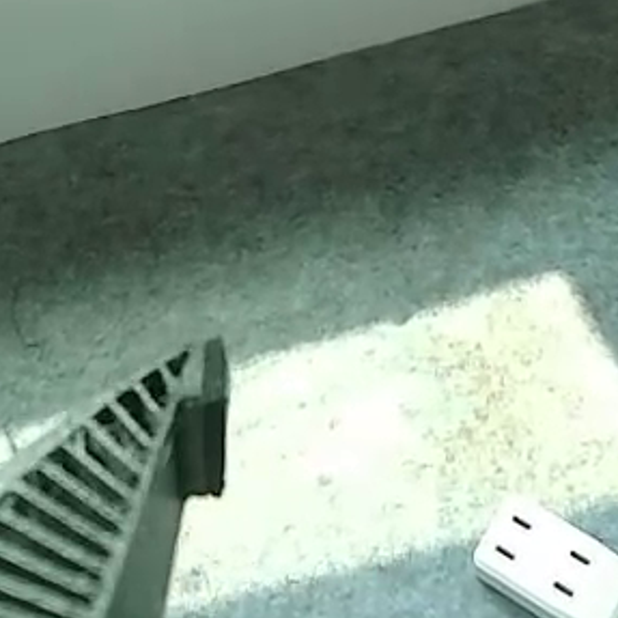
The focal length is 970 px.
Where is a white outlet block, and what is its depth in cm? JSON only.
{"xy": [554, 569], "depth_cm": 32.3}
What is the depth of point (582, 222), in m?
0.412
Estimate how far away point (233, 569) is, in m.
0.355
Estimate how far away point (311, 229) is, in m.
0.425
